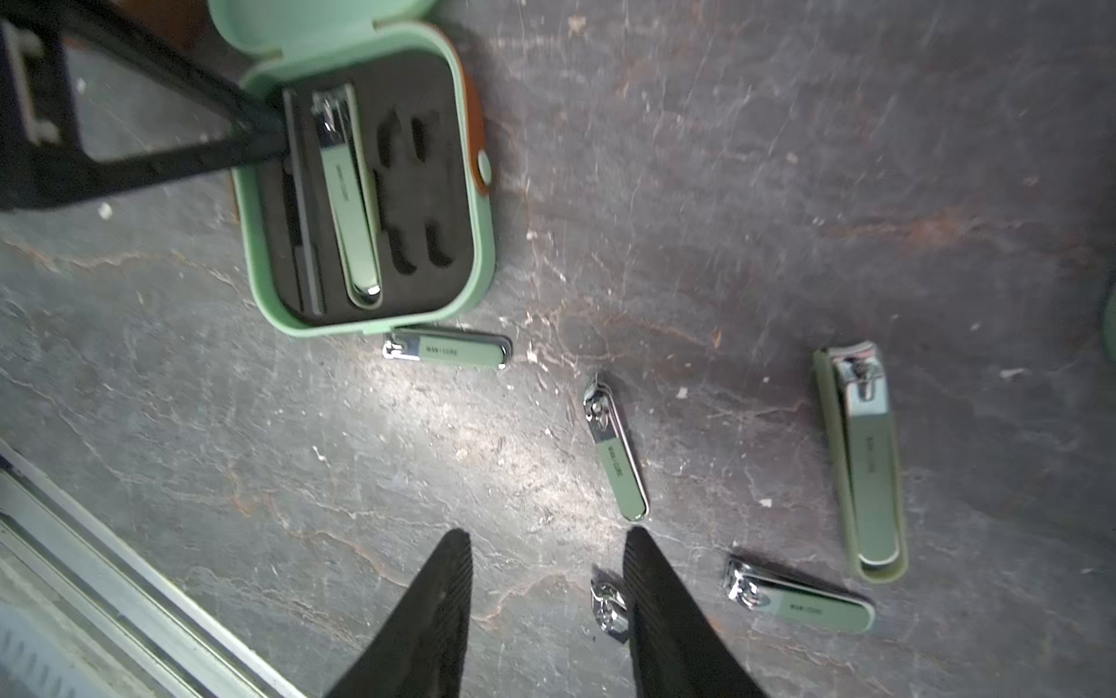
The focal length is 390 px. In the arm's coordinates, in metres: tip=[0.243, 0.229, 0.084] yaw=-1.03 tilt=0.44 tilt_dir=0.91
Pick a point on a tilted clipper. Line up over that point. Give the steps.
Tilted clipper: pixel (615, 454)
Going straight down, the gripper lands at: (580, 453)
Error right in the picture: about 0.016 m
Error up in the picture: about 0.001 m
Picture right, in the arm's axes = (cos(yaw), sin(yaw)) = (cos(-1.03), sin(-1.03)) = (0.515, -0.857)
Picture up, in the arm's axes = (-sin(yaw), cos(yaw)) = (0.857, 0.515)
Move = error right * picture right + error up * picture up = 0.016 * (0.515, -0.857) + 0.001 * (0.857, 0.515) = (0.009, -0.013) m
Goal = tip + move = (0.243, 0.229) + (0.009, -0.013) = (0.252, 0.216) m
Distance to move = sqrt(0.009^2 + (-0.013)^2) = 0.016 m
Lined up before the move (within 0.02 m)? 0.016 < 0.02, so yes
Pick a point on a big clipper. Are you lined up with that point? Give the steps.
Big clipper: pixel (865, 460)
Going straight down, the gripper lands at: (580, 453)
Error right in the picture: about 0.108 m
Error up in the picture: about 0.007 m
Picture right, in the arm's axes = (cos(yaw), sin(yaw)) = (cos(-1.03), sin(-1.03)) = (0.515, -0.857)
Picture up, in the arm's axes = (-sin(yaw), cos(yaw)) = (0.857, 0.515)
Move = error right * picture right + error up * picture up = 0.108 * (0.515, -0.857) + 0.007 * (0.857, 0.515) = (0.062, -0.089) m
Goal = tip + move = (0.243, 0.229) + (0.062, -0.089) = (0.305, 0.140) m
Distance to move = sqrt(0.062^2 + (-0.089)^2) = 0.108 m
Lined up (within 0.02 m)? 0.108 >= 0.02, so no
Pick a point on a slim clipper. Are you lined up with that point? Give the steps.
Slim clipper: pixel (447, 352)
Going straight down, the gripper lands at: (580, 453)
Error right in the picture: about -0.061 m
Error up in the picture: about 0.041 m
Picture right, in the arm's axes = (cos(yaw), sin(yaw)) = (cos(-1.03), sin(-1.03)) = (0.515, -0.857)
Picture up, in the arm's axes = (-sin(yaw), cos(yaw)) = (0.857, 0.515)
Move = error right * picture right + error up * picture up = -0.061 * (0.515, -0.857) + 0.041 * (0.857, 0.515) = (0.004, 0.073) m
Goal = tip + move = (0.243, 0.229) + (0.004, 0.073) = (0.247, 0.302) m
Distance to move = sqrt(0.004^2 + 0.073^2) = 0.073 m
Lined up (within 0.02 m)? 0.073 >= 0.02, so no
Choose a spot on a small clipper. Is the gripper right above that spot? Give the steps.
Small clipper: pixel (608, 606)
Going straight down, the gripper lands at: (580, 453)
Error right in the picture: about 0.014 m
Error up in the picture: about -0.064 m
Picture right, in the arm's axes = (cos(yaw), sin(yaw)) = (cos(-1.03), sin(-1.03)) = (0.515, -0.857)
Picture up, in the arm's axes = (-sin(yaw), cos(yaw)) = (0.857, 0.515)
Move = error right * picture right + error up * picture up = 0.014 * (0.515, -0.857) + (-0.064) * (0.857, 0.515) = (-0.048, -0.045) m
Goal = tip + move = (0.243, 0.229) + (-0.048, -0.045) = (0.195, 0.184) m
Distance to move = sqrt((-0.048)^2 + (-0.045)^2) = 0.066 m
Lined up (within 0.02 m)? 0.066 >= 0.02, so no
